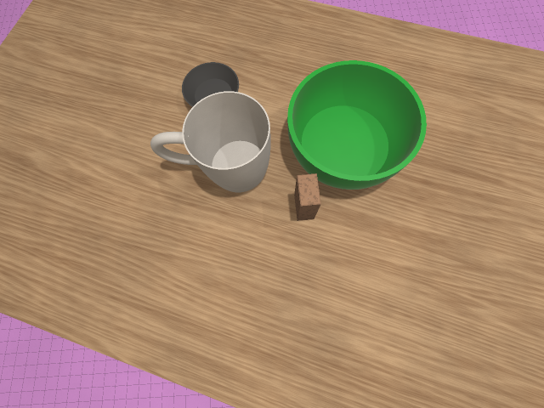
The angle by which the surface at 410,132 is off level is 84 deg.
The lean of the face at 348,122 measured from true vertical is 90 deg.
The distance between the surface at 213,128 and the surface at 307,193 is 4.5 inches.
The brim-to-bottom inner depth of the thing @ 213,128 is 2.8 inches.
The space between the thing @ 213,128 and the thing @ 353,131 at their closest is 0.7 inches.
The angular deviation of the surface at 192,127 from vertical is 1 deg.
